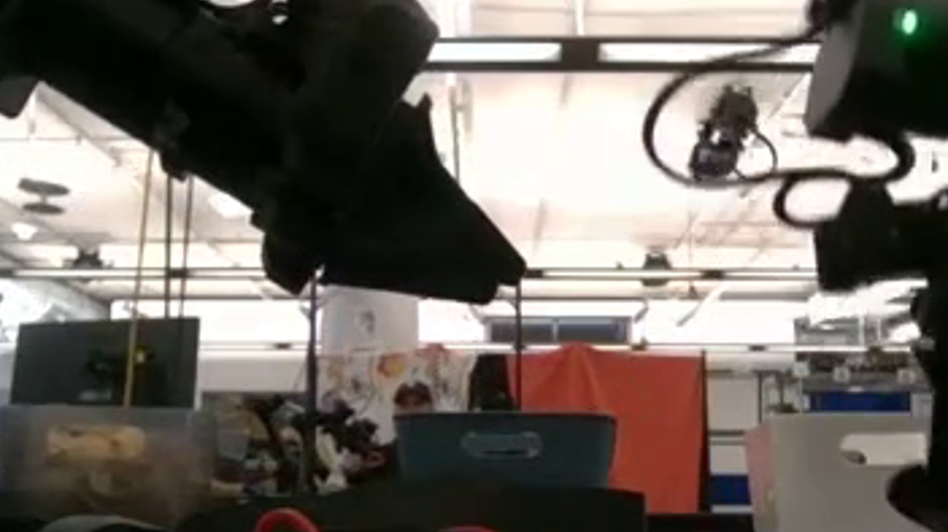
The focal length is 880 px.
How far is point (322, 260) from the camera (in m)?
0.398
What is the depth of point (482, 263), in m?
0.344
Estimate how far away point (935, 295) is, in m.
0.316
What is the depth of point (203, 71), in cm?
32.0
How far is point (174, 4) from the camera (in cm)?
32.4
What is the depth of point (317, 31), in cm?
33.7
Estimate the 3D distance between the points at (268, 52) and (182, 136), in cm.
4.8
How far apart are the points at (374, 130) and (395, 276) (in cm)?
12.1
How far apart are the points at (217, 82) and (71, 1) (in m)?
0.055
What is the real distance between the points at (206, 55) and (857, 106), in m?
0.262
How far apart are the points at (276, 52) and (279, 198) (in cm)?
5.9
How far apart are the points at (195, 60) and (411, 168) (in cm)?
8.6
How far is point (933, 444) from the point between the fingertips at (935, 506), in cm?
3.2
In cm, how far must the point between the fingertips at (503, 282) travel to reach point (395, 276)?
4.8
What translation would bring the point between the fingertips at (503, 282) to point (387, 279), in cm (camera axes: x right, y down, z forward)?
-5.0, -0.2, 1.0
